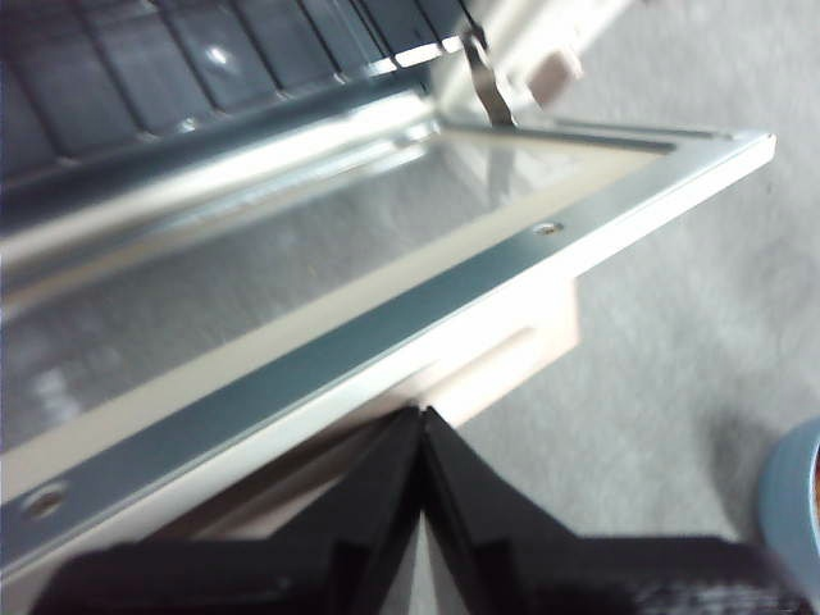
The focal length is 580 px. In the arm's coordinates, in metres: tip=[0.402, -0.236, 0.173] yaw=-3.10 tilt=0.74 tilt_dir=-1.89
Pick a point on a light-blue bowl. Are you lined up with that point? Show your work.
Light-blue bowl: pixel (787, 505)
Where the gripper would land if lowered vertically: (317, 480)
Gap right in the image: about 0.261 m
Gap up in the image: about -0.014 m
Image right, in the arm's axes = (cos(yaw), sin(yaw)) = (cos(-3.10), sin(-3.10)) = (-0.999, -0.042)
Image up, in the arm's axes = (-sin(yaw), cos(yaw)) = (0.042, -0.999)
Move = gap right * image right + gap up * image up = 0.261 * (-0.999, -0.042) + (-0.014) * (0.042, -0.999) = (-0.261, 0.003) m
Goal = tip + move = (0.402, -0.236) + (-0.261, 0.003) = (0.141, -0.233) m
Length of the move = sqrt((-0.261)^2 + 0.003^2) = 0.261 m
Lined up (within 0.02 m)? 0.261 >= 0.02, so no
